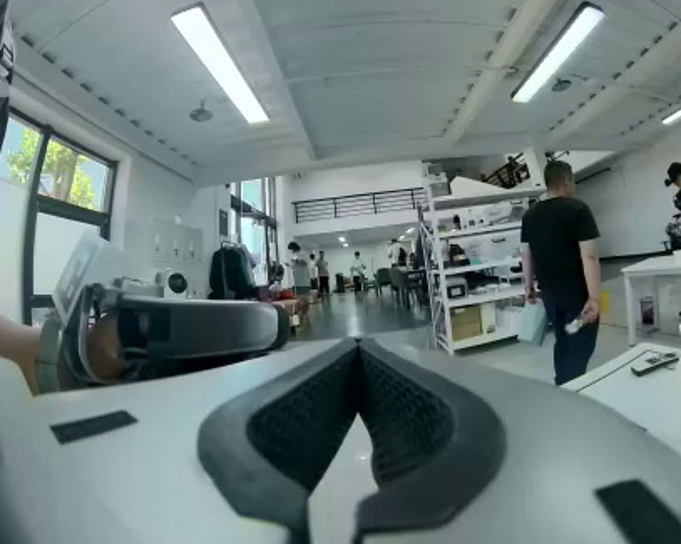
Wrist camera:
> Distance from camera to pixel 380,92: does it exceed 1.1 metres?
Yes.
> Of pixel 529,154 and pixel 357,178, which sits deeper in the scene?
It's pixel 357,178.
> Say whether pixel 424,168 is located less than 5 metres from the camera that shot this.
Yes.
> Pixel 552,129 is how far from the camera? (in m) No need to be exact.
About 2.8 metres.
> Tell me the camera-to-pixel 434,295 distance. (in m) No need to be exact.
Approximately 3.1 metres.
